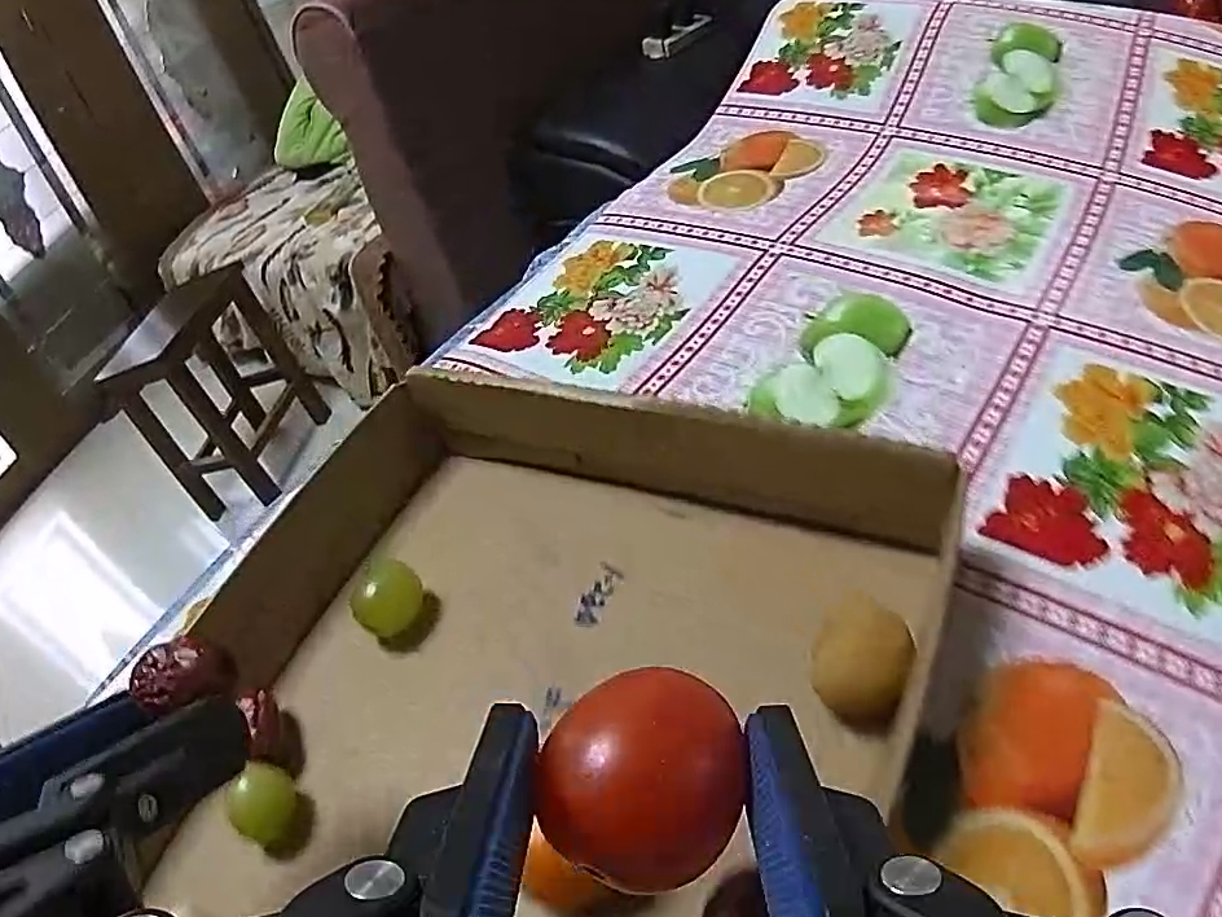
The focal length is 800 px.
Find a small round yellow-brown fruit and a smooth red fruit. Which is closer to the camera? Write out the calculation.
Small round yellow-brown fruit: at (861, 657), depth ≈ 18.5 cm
Smooth red fruit: at (638, 773), depth ≈ 10.7 cm
Depths: 10.7 < 18.5
Closer: smooth red fruit
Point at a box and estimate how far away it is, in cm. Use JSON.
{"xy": [588, 539], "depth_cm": 25.9}
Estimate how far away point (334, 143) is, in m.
2.071
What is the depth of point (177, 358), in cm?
145.2
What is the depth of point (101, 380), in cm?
144.8
